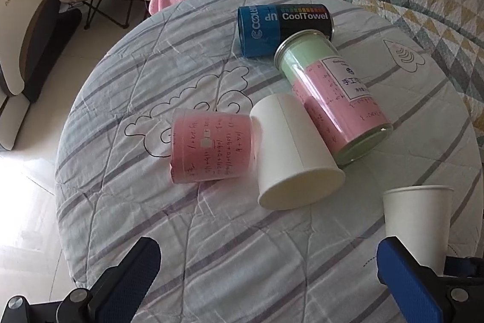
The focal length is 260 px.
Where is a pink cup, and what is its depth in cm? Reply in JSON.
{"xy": [209, 143], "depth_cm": 20.6}
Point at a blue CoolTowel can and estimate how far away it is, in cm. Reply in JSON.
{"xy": [264, 26], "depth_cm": 26.8}
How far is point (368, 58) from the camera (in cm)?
32.5
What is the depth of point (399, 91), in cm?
30.7
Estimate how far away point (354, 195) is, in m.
0.253
